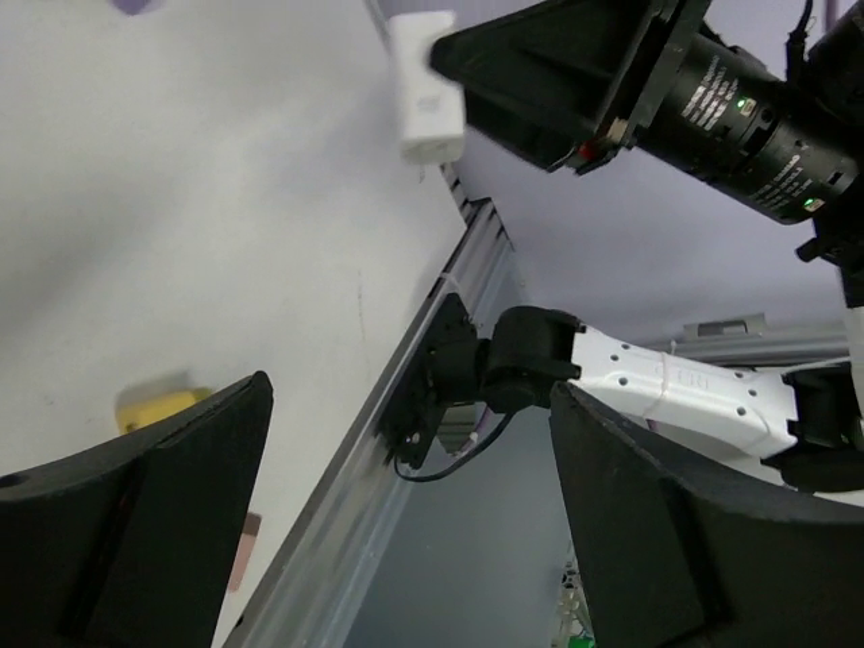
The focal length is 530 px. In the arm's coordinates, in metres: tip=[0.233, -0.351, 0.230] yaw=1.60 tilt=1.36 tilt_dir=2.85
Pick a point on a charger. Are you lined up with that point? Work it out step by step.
Charger: pixel (429, 100)
Where the gripper would land, going straight down: (59, 429)
Offset right in the picture ≈ 0.038 m
Offset up in the picture ≈ 0.137 m
Picture right, in the arm's axes = (cos(yaw), sin(yaw)) = (cos(1.60), sin(1.60)) = (-0.029, 1.000)
Picture up, in the arm's axes = (-sin(yaw), cos(yaw)) = (-1.000, -0.029)
Move = offset right × picture right + offset up × picture up = 0.038 × (-0.029, 1.000) + 0.137 × (-1.000, -0.029) = (-0.138, 0.034) m
Target = tip + move = (0.233, -0.351) + (-0.138, 0.034) = (0.095, -0.317) m
Distance to move = √((-0.138)² + 0.034²) = 0.142 m
Lined up (within 0.02 m)? 0.142 ≥ 0.02, so no
